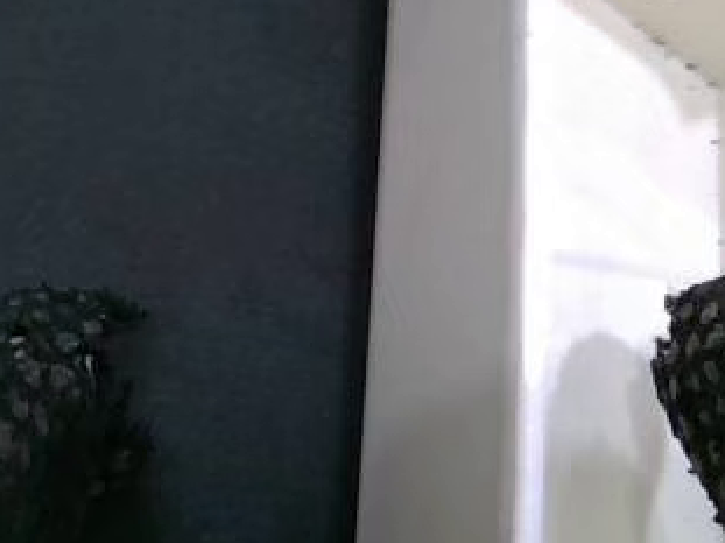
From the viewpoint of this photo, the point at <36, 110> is 110 mm away.
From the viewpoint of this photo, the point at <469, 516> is 82 mm away.
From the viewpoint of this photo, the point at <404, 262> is 101 mm away.
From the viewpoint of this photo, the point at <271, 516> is 109 mm away.
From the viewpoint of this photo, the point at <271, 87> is 124 mm away.
